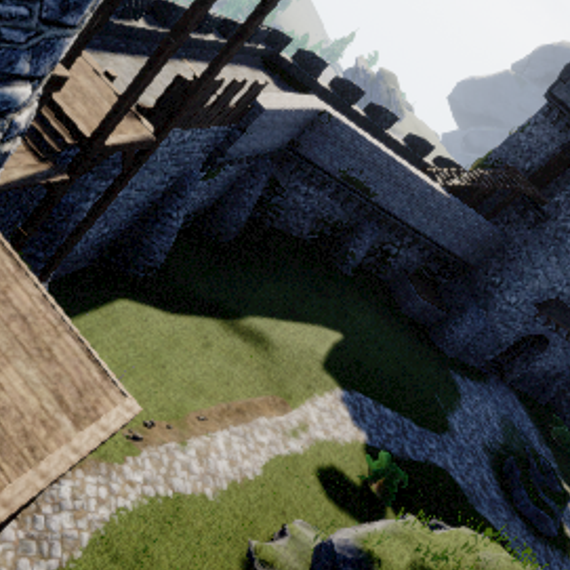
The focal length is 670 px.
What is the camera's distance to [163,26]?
2317 centimetres

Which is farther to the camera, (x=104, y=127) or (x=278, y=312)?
(x=278, y=312)

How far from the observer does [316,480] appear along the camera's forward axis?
78.4 ft

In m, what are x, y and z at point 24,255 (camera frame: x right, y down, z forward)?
(-7.73, -0.89, 18.91)

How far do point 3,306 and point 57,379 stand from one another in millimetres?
1487

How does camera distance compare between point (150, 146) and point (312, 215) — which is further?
point (312, 215)

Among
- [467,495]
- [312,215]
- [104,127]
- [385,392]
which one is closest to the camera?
[104,127]

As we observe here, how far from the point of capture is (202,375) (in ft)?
82.7

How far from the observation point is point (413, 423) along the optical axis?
107ft

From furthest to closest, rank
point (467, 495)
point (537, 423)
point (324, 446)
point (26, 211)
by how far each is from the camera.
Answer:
point (537, 423)
point (467, 495)
point (324, 446)
point (26, 211)

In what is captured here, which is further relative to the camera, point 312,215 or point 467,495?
point 312,215

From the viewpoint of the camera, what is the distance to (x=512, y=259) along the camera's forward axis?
4276 centimetres

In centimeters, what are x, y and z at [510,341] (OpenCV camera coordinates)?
(1343, 323, 4480)

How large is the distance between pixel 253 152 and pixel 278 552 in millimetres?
16477

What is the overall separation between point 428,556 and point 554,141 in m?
33.5

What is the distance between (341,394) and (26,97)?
2485 cm

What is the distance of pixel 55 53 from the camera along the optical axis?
19.7 feet

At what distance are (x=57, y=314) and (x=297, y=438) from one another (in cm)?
1519

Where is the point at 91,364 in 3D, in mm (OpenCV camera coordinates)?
(-3240, 1298, 10926)

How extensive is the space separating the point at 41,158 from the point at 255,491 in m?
12.3

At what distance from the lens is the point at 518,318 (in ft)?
143

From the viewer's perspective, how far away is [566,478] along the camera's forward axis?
1680 inches

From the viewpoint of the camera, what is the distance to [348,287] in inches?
1533
